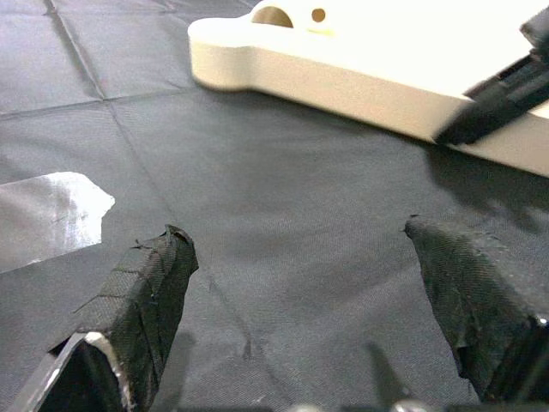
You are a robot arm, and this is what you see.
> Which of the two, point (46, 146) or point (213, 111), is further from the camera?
Point (213, 111)
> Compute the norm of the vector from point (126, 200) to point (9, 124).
126mm
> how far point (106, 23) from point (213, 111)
241mm
